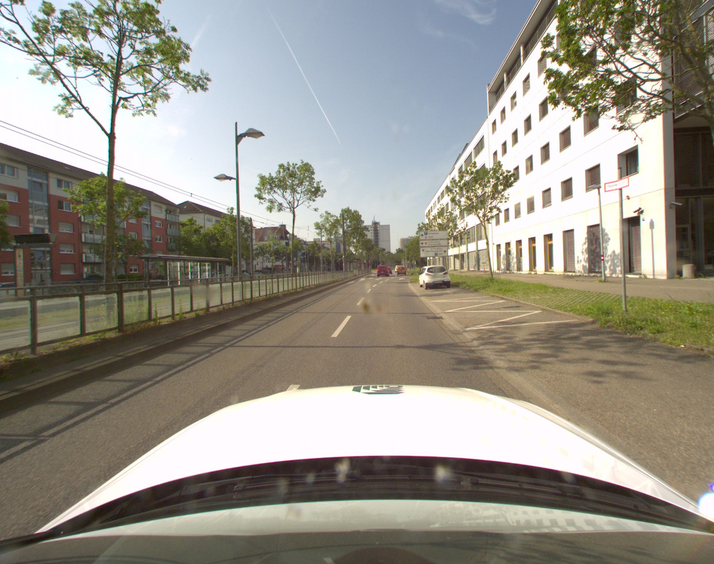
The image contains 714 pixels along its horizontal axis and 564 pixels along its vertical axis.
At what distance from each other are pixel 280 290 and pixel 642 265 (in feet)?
58.1

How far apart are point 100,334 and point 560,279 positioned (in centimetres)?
1959

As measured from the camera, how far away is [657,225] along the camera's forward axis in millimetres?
13538

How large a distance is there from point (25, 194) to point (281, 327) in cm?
4631

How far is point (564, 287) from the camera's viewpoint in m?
12.6

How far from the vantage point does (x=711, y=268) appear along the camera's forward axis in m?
14.7

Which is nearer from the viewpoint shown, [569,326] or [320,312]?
[569,326]

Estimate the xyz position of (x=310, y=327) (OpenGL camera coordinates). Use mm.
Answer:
(-1191, -1166, -8171)

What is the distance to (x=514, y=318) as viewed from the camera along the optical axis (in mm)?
8235

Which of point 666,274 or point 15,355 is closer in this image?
point 15,355

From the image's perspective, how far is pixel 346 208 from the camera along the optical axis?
43062 millimetres

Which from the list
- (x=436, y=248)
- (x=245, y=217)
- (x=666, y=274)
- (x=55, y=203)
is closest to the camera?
(x=666, y=274)

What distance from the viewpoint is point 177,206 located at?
60.5 m

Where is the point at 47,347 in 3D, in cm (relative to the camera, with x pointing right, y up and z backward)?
(-470, -96, -503)

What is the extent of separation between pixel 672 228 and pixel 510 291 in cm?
782

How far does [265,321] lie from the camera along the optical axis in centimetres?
913

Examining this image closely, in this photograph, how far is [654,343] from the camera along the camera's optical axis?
496 centimetres

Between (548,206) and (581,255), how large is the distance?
551 cm

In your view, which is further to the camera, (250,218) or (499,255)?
(250,218)

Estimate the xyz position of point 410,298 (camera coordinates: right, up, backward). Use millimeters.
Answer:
(2711, -779, -15284)

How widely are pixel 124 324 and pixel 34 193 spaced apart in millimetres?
49092

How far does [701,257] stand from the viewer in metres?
13.9

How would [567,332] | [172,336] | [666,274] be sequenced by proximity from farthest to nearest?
1. [666,274]
2. [172,336]
3. [567,332]
